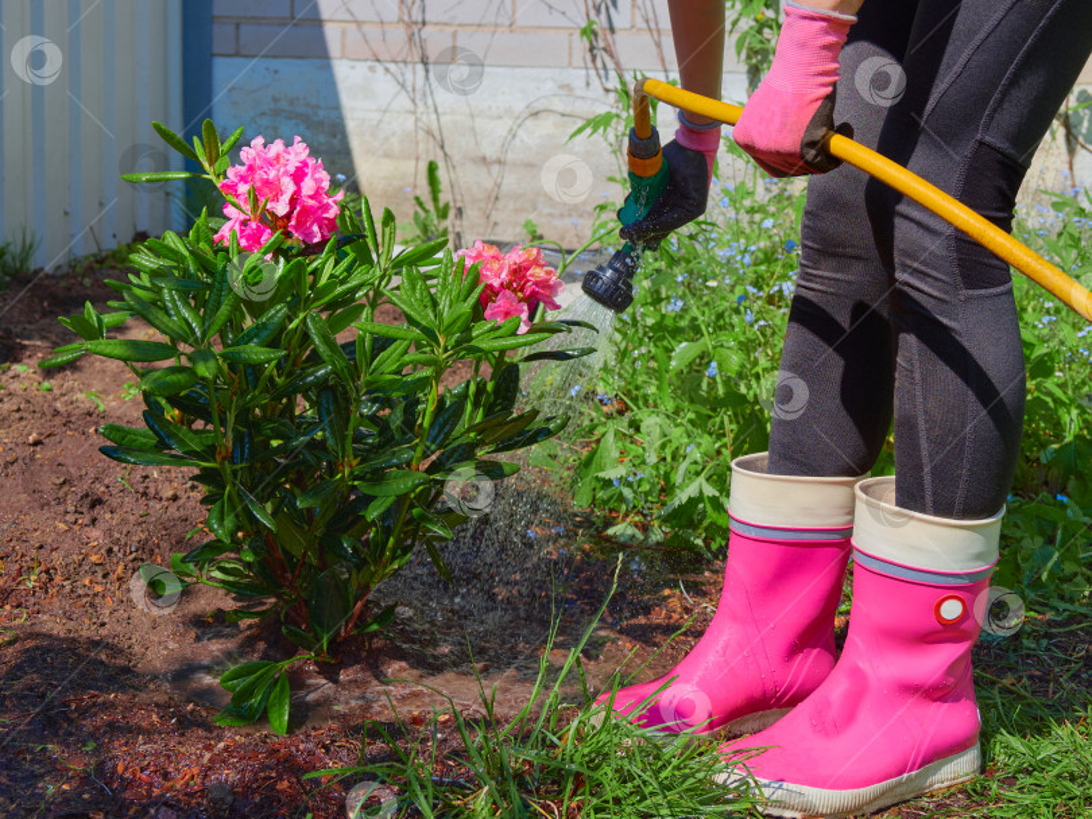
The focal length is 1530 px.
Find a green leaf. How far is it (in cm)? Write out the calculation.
Pixel: (132, 349)
Edge pixels: (88, 346), (178, 352)
Apparent span = sqrt((178 - 88)**2 + (352 - 346)**2) = 90 px
True span ~ 6.9 cm
Distance from the camera = focal length * true span / apparent span = 1530 * 6.9 / 90 = 117.3 cm
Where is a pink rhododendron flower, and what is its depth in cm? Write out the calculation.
Pixel: (279, 195)
Edge pixels: (220, 189), (344, 194)
Apparent span = sqrt((344 - 220)**2 + (194 - 189)**2) = 124 px
True span ~ 10.3 cm
Distance from the camera = focal length * true span / apparent span = 1530 * 10.3 / 124 = 127.1 cm
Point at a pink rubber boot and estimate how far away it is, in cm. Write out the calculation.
Pixel: (761, 609)
Edge pixels: (701, 733), (825, 480)
Apparent span = sqrt((825 - 701)**2 + (733 - 480)**2) = 282 px
True span ~ 24.7 cm
Distance from the camera = focal length * true span / apparent span = 1530 * 24.7 / 282 = 134.0 cm
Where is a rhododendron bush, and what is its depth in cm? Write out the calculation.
Pixel: (317, 391)
Edge pixels: (285, 143), (285, 725)
Apparent span = 725 - 143 = 582 px
True span ~ 48.7 cm
Distance from the camera = focal length * true span / apparent span = 1530 * 48.7 / 582 = 128.0 cm
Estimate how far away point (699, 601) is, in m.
1.625
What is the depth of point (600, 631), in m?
1.534
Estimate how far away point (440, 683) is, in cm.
139.7
